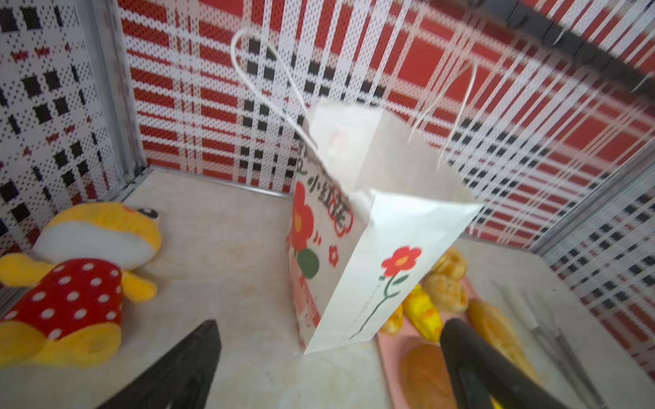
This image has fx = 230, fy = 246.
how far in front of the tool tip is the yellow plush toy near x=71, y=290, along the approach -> That'd be 12 centimetres.
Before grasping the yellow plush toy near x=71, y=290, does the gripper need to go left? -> Yes.
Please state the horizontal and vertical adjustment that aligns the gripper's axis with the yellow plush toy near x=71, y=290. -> It's 27 centimetres to the left and 10 centimetres down.
